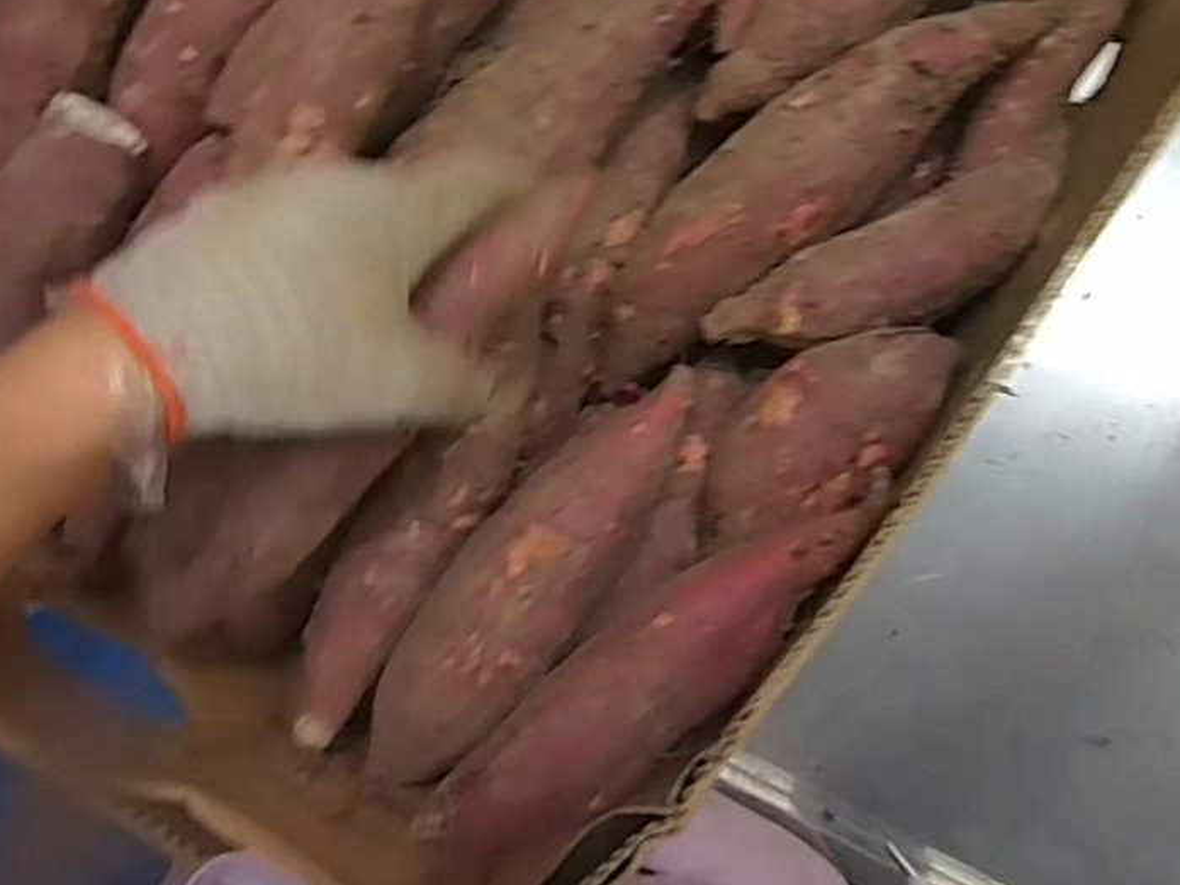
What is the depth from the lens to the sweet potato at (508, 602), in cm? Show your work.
Edge pixels: (680, 366), (392, 787)
Physical size across the view ≈ 19.3 cm
Size in pixels = √((680 − 392)² + (787 − 366)²) = 510 px
Focal length ≈ 970 px
Distance = focal length × physical size ÷ size in pixels = 970 × 19.3 ÷ 510 = 36.7 cm
